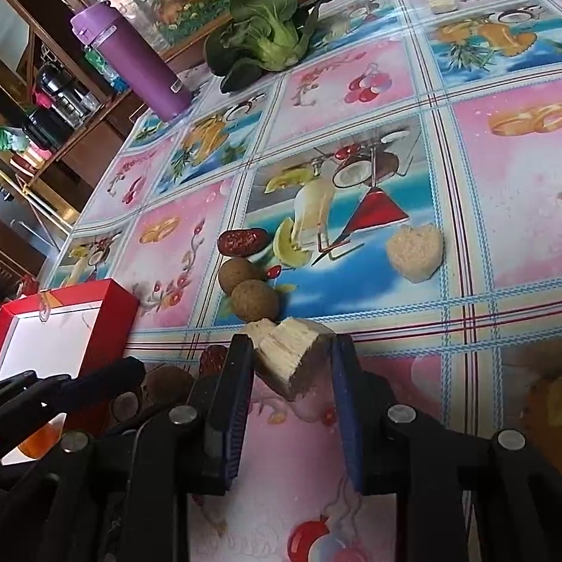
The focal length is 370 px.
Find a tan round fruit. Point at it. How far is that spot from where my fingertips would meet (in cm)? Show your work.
Where the fingertips would meet: pixel (294, 350), depth ≈ 12.9 cm
Tan round fruit: pixel (254, 302), depth ≈ 16.9 cm
Ahead = object depth - fingertip depth = 16.9 - 12.9 = 4.0 cm
Right of the fingertips ≈ -1.9 cm
Down from the fingertips ≈ -1.2 cm
Straight-line distance = √(ahead² + right² + down²) = √(4.0² + (-1.9)² + (-1.2)²) = 4.6 cm
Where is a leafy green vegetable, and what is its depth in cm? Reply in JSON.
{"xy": [270, 30], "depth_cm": 33.8}
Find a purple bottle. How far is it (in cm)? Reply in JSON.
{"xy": [98, 25], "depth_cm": 38.2}
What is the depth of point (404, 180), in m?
0.19
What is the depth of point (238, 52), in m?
0.36
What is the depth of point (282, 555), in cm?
10.4
